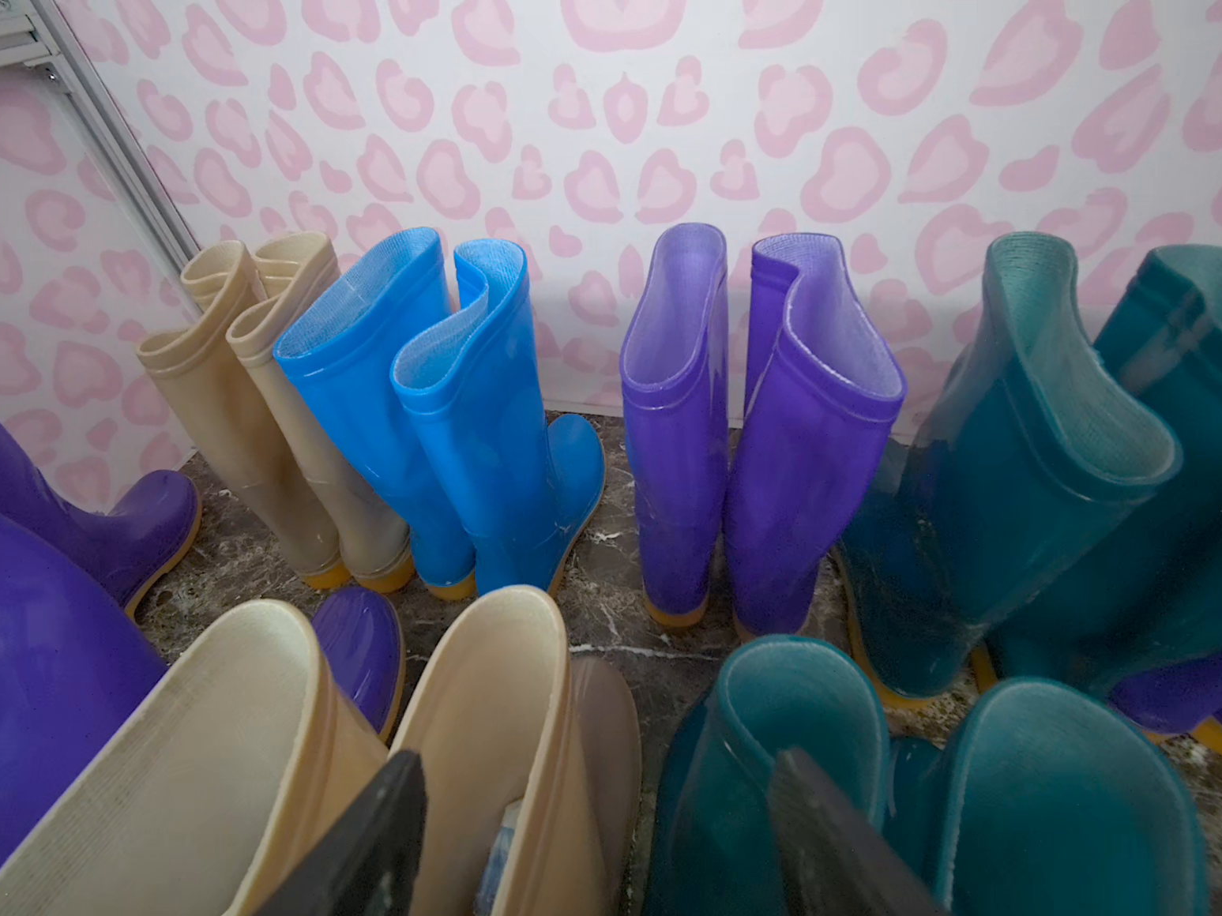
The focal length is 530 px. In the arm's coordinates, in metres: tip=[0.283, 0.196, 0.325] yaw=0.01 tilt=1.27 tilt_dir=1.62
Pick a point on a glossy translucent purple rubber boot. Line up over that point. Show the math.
Glossy translucent purple rubber boot: pixel (22, 669)
Going straight down, the gripper lands at: (619, 856)
Error right in the picture ≈ -0.217 m
Error up in the picture ≈ 0.057 m
Picture right, in the arm's axes = (cos(yaw), sin(yaw)) = (cos(0.01), sin(0.01)) = (1.000, 0.010)
Picture up, in the arm's axes = (-sin(yaw), cos(yaw)) = (-0.010, 1.000)
Move = error right · picture right + error up · picture up = -0.217 · (1.000, 0.010) + 0.057 · (-0.010, 1.000) = (-0.218, 0.055) m
New position = tip + move = (0.283, 0.196) + (-0.218, 0.055) = (0.065, 0.251) m
Length of the move = √((-0.218)² + 0.055²) = 0.225 m
Lined up already (within 0.02 m)? 0.225 ≥ 0.02, so no
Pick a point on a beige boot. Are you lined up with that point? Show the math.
Beige boot: pixel (295, 261)
Going straight down, the gripper lands at: (619, 856)
Error right in the picture ≈ -0.234 m
Error up in the picture ≈ 0.354 m
Picture right, in the arm's axes = (cos(yaw), sin(yaw)) = (cos(0.01), sin(0.01)) = (1.000, 0.010)
Picture up, in the arm's axes = (-sin(yaw), cos(yaw)) = (-0.010, 1.000)
Move = error right · picture right + error up · picture up = -0.234 · (1.000, 0.010) + 0.354 · (-0.010, 1.000) = (-0.238, 0.352) m
New position = tip + move = (0.283, 0.196) + (-0.238, 0.352) = (0.045, 0.548) m
Length of the move = √((-0.238)² + 0.352²) = 0.425 m
Lined up (within 0.02 m)? 0.425 ≥ 0.02, so no
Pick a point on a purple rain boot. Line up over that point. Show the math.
Purple rain boot: pixel (674, 340)
Going straight down, the gripper lands at: (619, 856)
Error right in the picture ≈ 0.034 m
Error up in the picture ≈ 0.208 m
Picture right, in the arm's axes = (cos(yaw), sin(yaw)) = (cos(0.01), sin(0.01)) = (1.000, 0.010)
Picture up, in the arm's axes = (-sin(yaw), cos(yaw)) = (-0.010, 1.000)
Move = error right · picture right + error up · picture up = 0.034 · (1.000, 0.010) + 0.208 · (-0.010, 1.000) = (0.032, 0.208) m
New position = tip + move = (0.283, 0.196) + (0.032, 0.208) = (0.315, 0.404) m
Length of the move = √(0.032² + 0.208²) = 0.210 m
Lined up already (within 0.02 m)? 0.210 ≥ 0.02, so no
